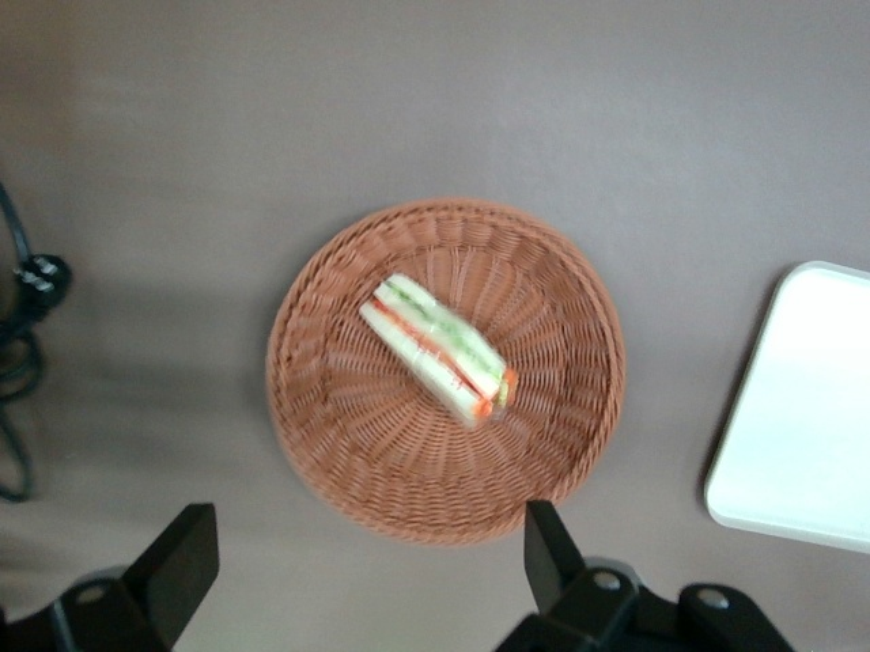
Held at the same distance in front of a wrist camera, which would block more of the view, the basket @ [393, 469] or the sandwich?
The basket.

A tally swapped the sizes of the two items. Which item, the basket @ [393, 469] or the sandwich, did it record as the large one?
The sandwich.

